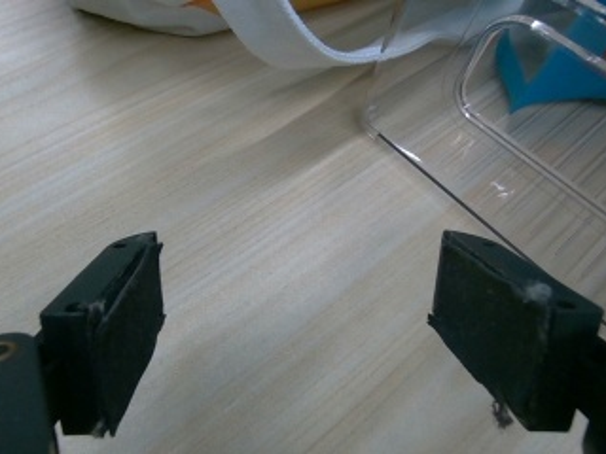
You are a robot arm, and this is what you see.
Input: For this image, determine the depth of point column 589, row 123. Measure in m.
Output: Looks like 0.204 m.
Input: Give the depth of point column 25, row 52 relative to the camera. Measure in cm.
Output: 17.8 cm from the camera.
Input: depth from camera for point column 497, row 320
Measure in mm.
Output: Maybe 78 mm.
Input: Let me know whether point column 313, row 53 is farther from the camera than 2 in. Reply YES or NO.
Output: YES.
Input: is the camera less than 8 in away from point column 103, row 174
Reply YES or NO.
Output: YES.
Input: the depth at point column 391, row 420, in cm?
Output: Somewhere near 12.3 cm.
